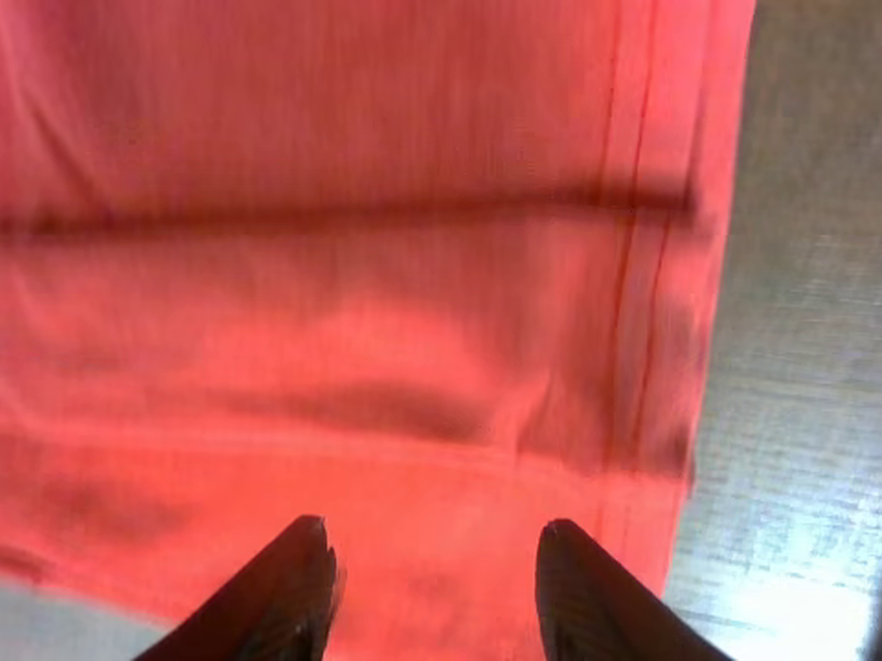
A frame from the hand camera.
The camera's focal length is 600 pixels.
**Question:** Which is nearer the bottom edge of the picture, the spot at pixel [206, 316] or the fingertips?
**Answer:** The fingertips are closer to the bottom edge than the spot at pixel [206, 316].

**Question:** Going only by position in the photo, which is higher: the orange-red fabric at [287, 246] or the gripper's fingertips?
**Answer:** The orange-red fabric at [287, 246] is higher in the photo.

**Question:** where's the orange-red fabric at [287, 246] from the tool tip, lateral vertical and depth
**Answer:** Move the gripper 0.034 meters to the left, 0.030 meters up and 0.064 meters forward.

